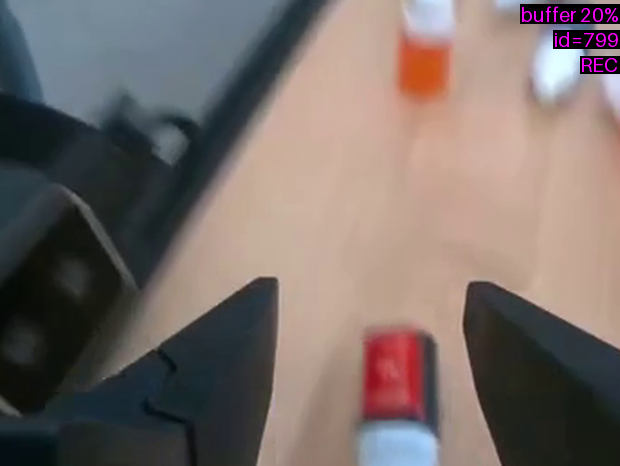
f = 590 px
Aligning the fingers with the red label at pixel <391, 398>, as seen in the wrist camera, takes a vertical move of 3.1 cm down.
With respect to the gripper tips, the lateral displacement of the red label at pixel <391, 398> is 0.3 cm to the right.
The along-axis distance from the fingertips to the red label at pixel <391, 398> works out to 1.0 cm.
